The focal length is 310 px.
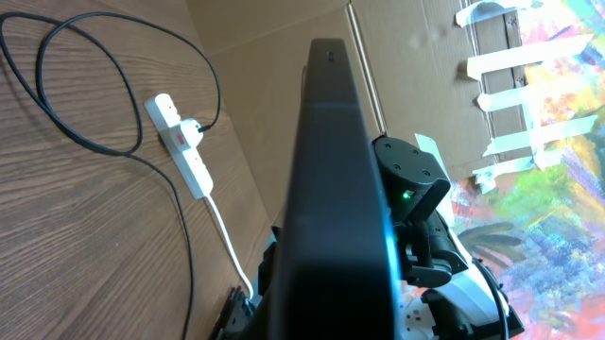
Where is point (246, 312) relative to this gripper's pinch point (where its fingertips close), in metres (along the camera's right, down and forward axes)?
(-0.115, 0.254, 0.526)

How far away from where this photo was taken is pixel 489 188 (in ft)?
3.098

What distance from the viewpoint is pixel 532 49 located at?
828 millimetres

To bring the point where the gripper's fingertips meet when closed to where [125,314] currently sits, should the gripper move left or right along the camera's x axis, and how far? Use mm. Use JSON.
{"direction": "left", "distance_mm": 212}

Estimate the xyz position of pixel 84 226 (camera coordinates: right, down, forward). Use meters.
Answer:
(-0.249, 0.063, 0.347)

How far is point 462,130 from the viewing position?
2.958 feet

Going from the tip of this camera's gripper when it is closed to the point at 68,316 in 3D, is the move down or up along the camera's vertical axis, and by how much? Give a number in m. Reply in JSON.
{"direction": "down", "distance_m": 0.111}

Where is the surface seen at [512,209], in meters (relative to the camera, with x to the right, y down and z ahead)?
(0.657, 0.121, 0.956)

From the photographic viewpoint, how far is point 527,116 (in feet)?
2.873

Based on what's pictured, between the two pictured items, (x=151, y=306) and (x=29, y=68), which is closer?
(x=29, y=68)

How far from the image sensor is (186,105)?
0.686m

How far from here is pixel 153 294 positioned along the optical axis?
0.419 m

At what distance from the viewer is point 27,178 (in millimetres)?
301

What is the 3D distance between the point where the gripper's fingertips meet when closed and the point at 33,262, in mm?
319

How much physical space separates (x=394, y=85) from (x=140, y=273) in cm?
77.6

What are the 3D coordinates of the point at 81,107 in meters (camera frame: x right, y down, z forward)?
(-0.286, -0.082, 0.392)

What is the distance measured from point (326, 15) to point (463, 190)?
665 mm

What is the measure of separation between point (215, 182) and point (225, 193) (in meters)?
0.048

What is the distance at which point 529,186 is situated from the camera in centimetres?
93.1

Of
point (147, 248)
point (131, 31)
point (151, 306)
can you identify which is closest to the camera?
point (151, 306)

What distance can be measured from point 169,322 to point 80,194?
0.215 meters

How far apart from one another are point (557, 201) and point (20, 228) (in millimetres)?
1233

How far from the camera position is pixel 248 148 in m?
0.974

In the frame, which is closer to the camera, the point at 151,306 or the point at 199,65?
the point at 151,306

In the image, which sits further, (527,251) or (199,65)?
(527,251)

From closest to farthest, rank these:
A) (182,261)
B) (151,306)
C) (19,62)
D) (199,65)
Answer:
(19,62)
(151,306)
(182,261)
(199,65)

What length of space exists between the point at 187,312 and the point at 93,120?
0.313 metres
